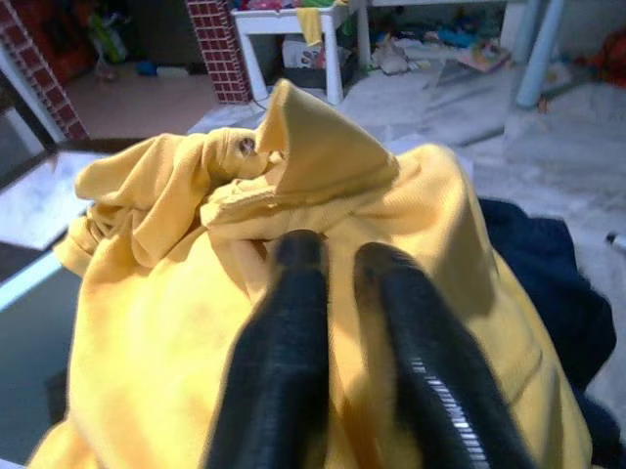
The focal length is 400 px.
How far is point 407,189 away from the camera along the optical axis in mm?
142

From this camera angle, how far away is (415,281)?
0.071 metres

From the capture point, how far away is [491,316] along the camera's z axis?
15.0cm

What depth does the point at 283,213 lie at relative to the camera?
0.455ft

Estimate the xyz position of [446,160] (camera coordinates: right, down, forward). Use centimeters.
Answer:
(5.1, -2.9, 15.4)

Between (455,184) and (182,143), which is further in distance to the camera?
(182,143)

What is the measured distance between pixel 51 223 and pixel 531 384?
809 millimetres

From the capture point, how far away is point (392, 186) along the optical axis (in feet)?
0.479

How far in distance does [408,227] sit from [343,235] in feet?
0.076

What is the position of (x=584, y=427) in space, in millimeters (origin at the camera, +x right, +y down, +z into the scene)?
(96, 69, 141)

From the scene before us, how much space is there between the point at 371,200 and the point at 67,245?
25.0 cm

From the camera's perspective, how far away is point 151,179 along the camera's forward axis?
0.257 m

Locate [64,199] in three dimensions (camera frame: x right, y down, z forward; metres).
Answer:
(-0.489, -0.068, 0.768)

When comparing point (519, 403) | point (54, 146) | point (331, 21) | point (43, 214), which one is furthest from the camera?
point (331, 21)

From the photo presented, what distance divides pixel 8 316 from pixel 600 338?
1.217ft

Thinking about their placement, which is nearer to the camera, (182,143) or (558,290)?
(558,290)

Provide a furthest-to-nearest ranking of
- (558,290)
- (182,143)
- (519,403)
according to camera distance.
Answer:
(182,143) → (558,290) → (519,403)

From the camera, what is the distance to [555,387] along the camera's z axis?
136mm

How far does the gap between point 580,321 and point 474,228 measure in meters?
0.103

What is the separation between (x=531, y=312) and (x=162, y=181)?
220 mm

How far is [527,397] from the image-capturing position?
12.6cm

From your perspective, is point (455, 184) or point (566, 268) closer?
point (455, 184)

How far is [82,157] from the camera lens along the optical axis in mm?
869
